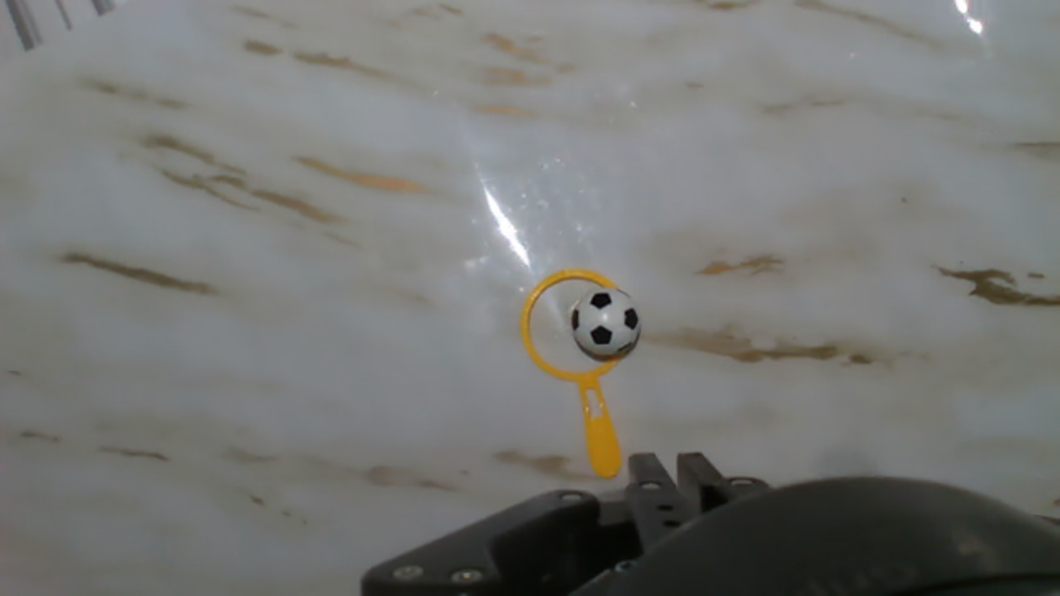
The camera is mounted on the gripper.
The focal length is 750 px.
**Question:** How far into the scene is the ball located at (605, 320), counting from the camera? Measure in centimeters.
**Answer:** Estimated at 37.0 cm.

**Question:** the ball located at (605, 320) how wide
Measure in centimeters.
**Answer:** 3.3 cm, roughly.

